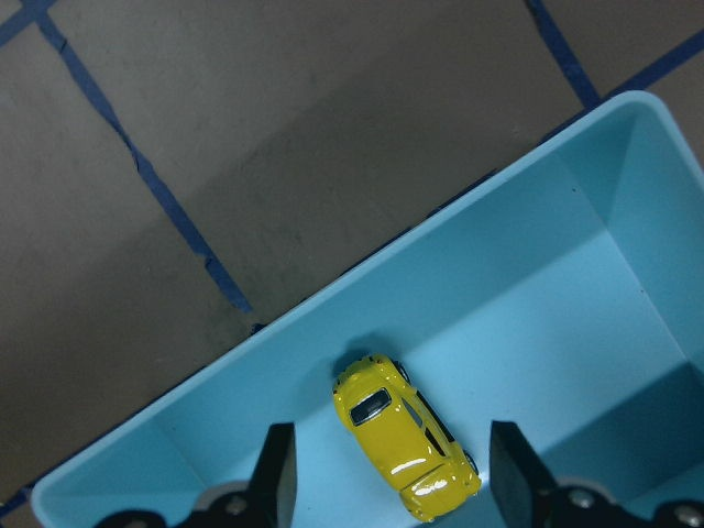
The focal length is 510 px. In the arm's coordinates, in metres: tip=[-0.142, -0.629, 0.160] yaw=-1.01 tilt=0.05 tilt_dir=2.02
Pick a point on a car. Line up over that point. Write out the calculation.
Car: at (394, 424)
Going straight down, the gripper lands at: (387, 337)
Gap right in the image ≈ 0.003 m
Gap up in the image ≈ -0.042 m
Image right, in the arm's axes = (cos(yaw), sin(yaw)) = (cos(-1.01), sin(-1.01)) = (0.532, -0.847)
Image up, in the arm's axes = (-sin(yaw), cos(yaw)) = (0.847, 0.532)
Move = gap right * image right + gap up * image up = 0.003 * (0.532, -0.847) + (-0.042) * (0.847, 0.532) = (-0.034, -0.025) m
Target = tip + move = (-0.142, -0.629) + (-0.034, -0.025) = (-0.176, -0.654) m
Distance to move = sqrt((-0.034)^2 + (-0.025)^2) = 0.042 m
Lined up before the move (within 0.02 m)? 0.042 >= 0.02, so no
